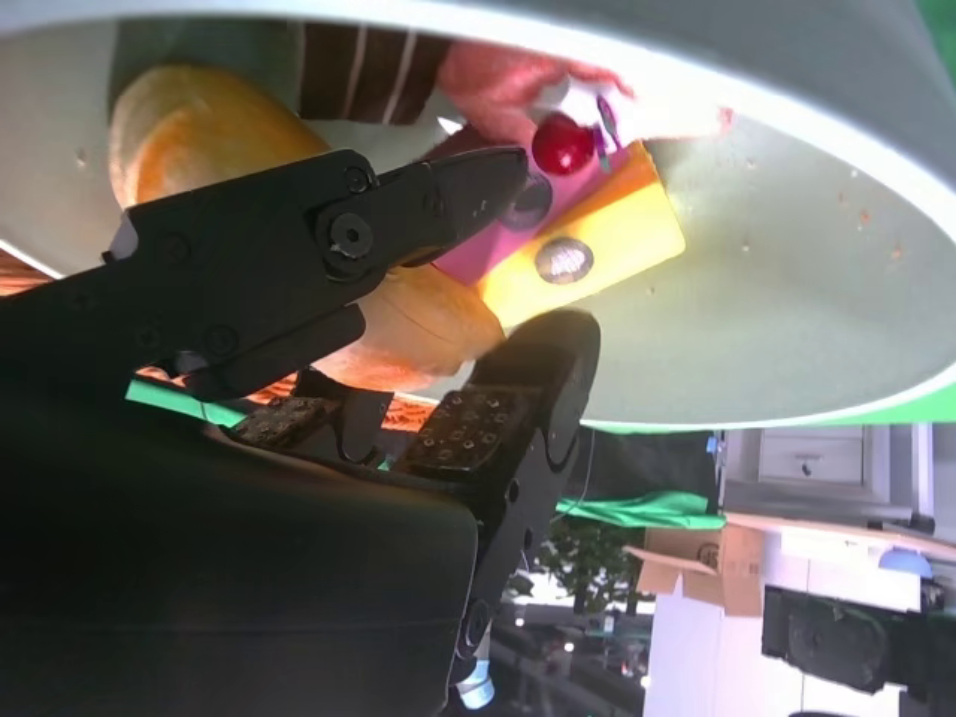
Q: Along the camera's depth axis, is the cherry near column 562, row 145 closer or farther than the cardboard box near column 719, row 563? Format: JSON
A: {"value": "closer"}
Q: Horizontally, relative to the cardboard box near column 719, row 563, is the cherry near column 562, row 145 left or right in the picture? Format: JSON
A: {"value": "left"}
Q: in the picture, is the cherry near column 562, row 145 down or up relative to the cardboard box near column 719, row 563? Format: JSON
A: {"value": "up"}
